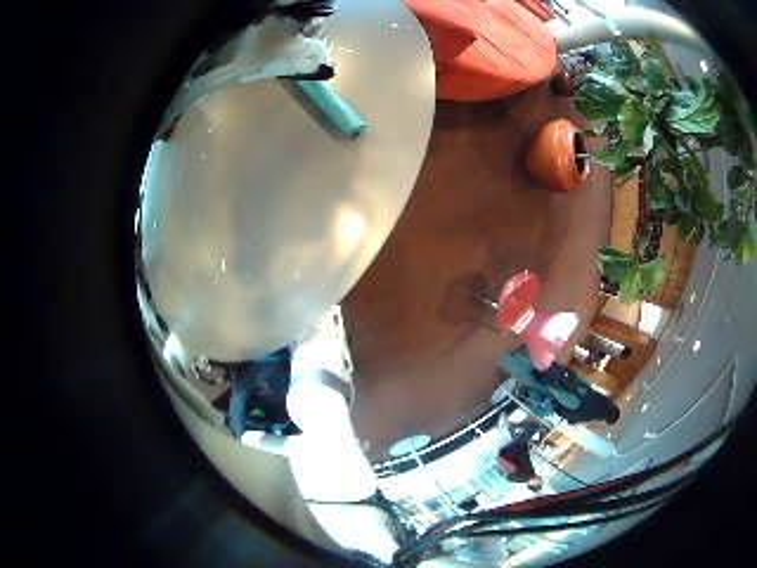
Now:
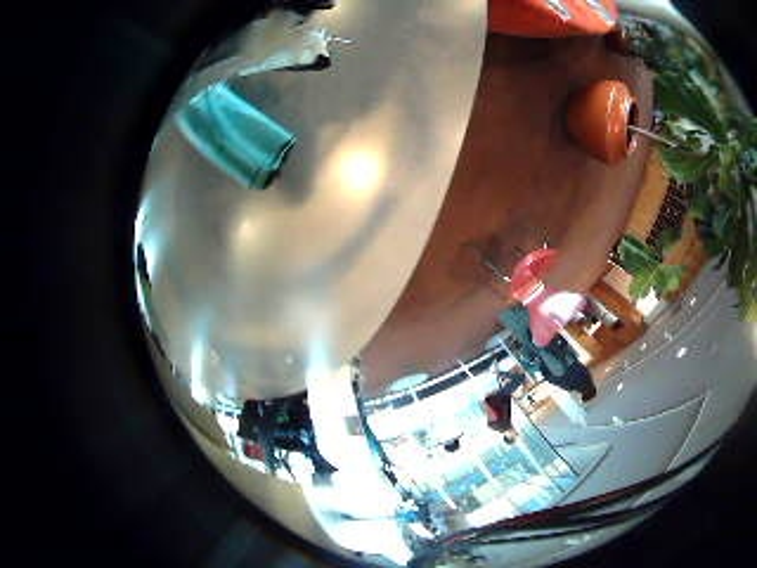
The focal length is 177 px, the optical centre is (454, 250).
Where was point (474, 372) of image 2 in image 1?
[483, 429]
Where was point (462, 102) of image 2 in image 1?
[424, 127]
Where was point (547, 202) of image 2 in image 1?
[523, 238]
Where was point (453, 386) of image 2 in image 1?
[461, 447]
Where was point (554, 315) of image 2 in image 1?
[551, 337]
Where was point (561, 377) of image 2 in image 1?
[578, 409]
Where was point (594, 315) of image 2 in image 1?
[601, 350]
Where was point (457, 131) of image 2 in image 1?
[423, 137]
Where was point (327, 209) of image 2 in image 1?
[368, 159]
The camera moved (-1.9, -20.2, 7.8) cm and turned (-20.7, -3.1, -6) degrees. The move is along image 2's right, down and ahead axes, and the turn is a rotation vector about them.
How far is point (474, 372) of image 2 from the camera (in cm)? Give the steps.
Match in image 1: (483, 429)
Lens distortion: too large to triangulate
Estimated depth: about 287.4 cm
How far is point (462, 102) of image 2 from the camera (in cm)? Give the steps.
Match in image 1: (424, 127)
Lens distortion: too large to triangulate
Estimated depth: about 10.1 cm
